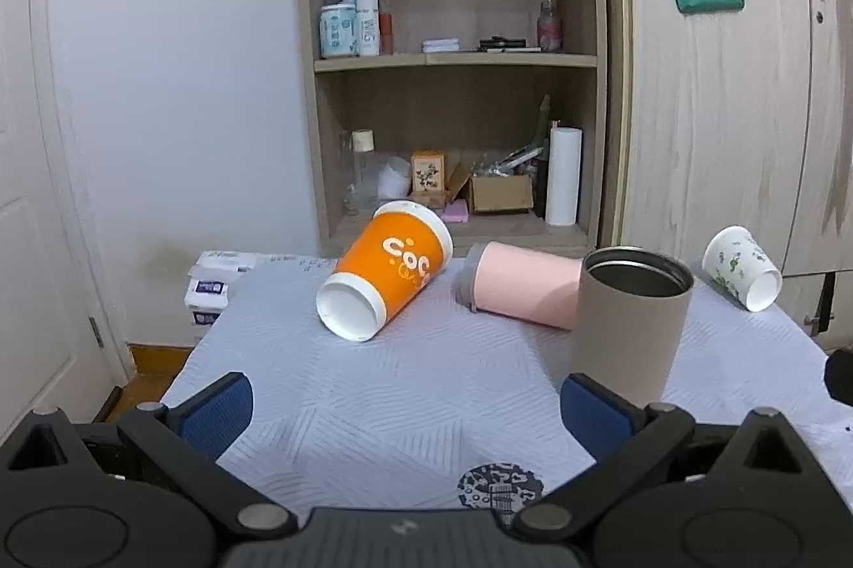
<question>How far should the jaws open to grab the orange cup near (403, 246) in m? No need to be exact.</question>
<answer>~0.07 m.</answer>
